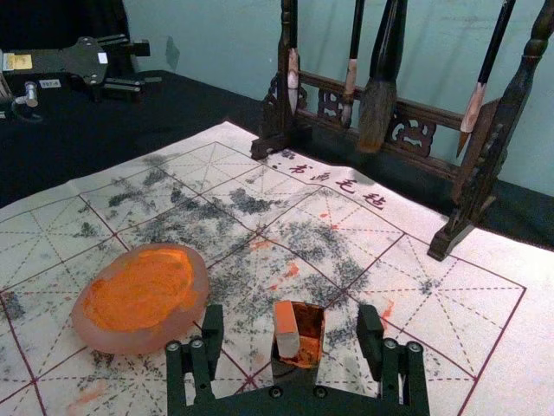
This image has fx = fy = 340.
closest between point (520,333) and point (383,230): point (520,333)
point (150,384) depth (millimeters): 212
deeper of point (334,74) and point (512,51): point (334,74)
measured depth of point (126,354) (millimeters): 220
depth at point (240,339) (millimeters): 235
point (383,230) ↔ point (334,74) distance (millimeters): 282
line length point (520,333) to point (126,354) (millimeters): 265
